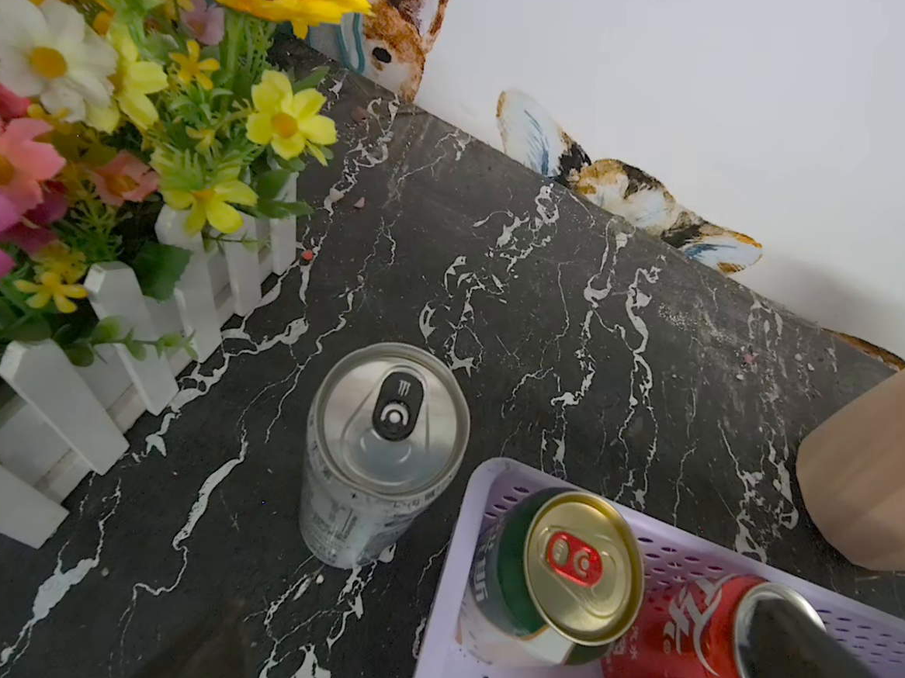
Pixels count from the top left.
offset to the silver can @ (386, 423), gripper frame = Left 42 millimetres, down 20 millimetres, forward 87 millimetres.
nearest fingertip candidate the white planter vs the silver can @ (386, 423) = The silver can.
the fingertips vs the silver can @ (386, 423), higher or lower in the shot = Lower.
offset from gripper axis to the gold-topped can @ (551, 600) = Right 17 millimetres, down 91 millimetres.
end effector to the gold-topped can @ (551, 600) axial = 75 millimetres.
